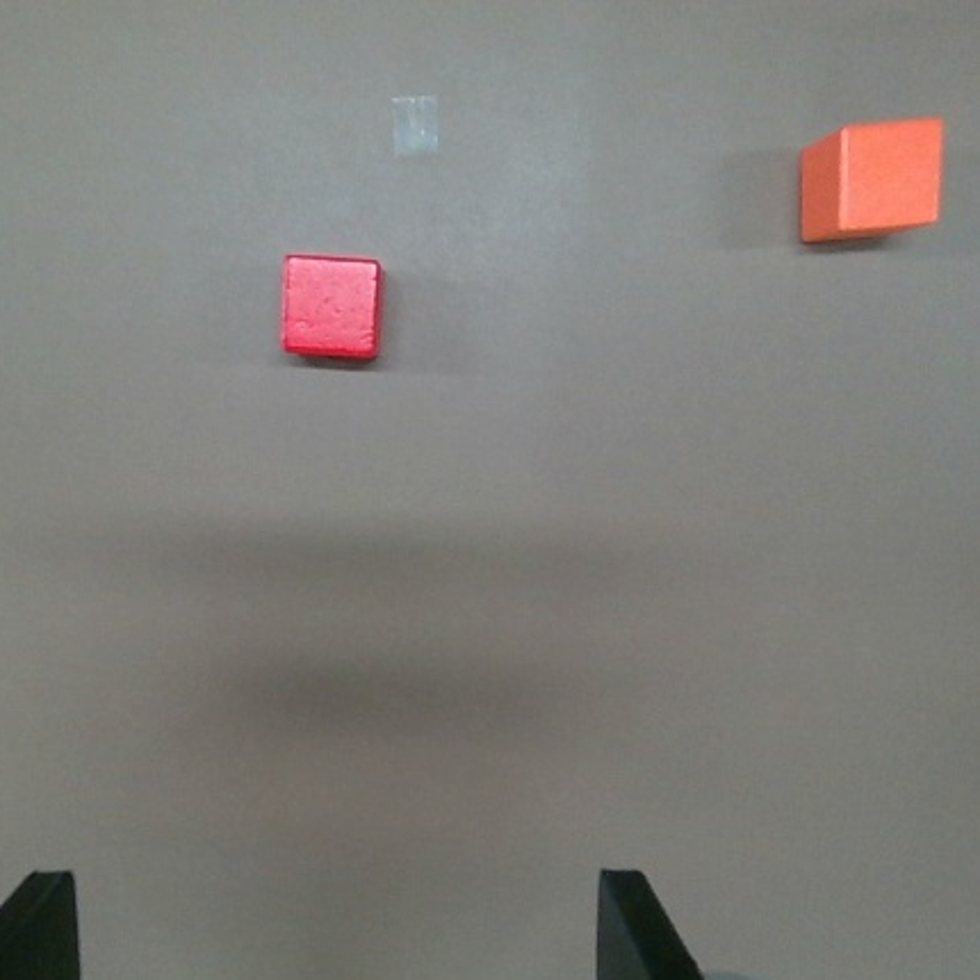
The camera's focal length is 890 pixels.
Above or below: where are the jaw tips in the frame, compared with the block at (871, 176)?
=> below
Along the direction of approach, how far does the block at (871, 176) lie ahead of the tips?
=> approximately 29 centimeters
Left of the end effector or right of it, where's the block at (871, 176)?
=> right
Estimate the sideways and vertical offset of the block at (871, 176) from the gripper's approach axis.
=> 25 centimeters to the right, 23 centimeters up
